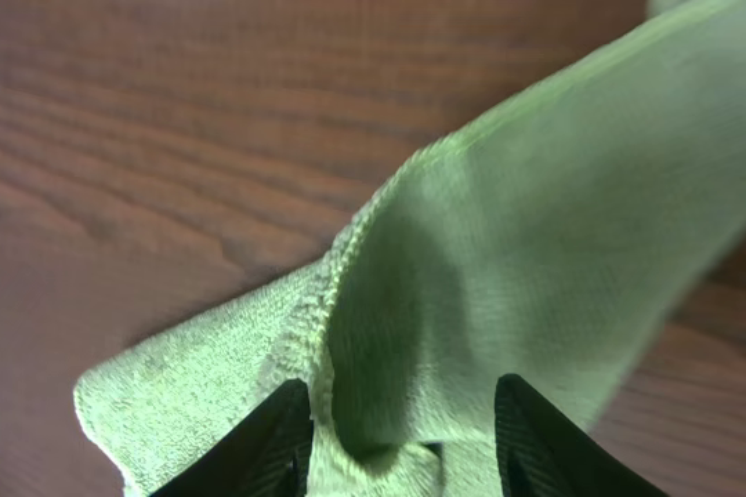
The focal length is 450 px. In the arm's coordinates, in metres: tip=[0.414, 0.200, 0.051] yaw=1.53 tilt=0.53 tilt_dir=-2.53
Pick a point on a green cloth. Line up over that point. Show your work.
Green cloth: pixel (517, 260)
Going straight down, the gripper lands at: (449, 354)
Offset right in the image ≈ 0.021 m
Offset up in the image ≈ 0.030 m
Image right, in the arm's axes = (cos(yaw), sin(yaw)) = (cos(1.53), sin(1.53)) = (0.041, 0.999)
Image up, in the arm's axes = (-sin(yaw), cos(yaw)) = (-0.999, 0.041)
Move = offset right × image right + offset up × image up = 0.021 × (0.041, 0.999) + 0.030 × (-0.999, 0.041) = (-0.029, 0.022) m
Target = tip + move = (0.414, 0.200) + (-0.029, 0.022) = (0.385, 0.222) m
Distance to move = √((-0.029)² + 0.022²) = 0.036 m
Lined up already (within 0.02 m)? 0.036 ≥ 0.02, so no
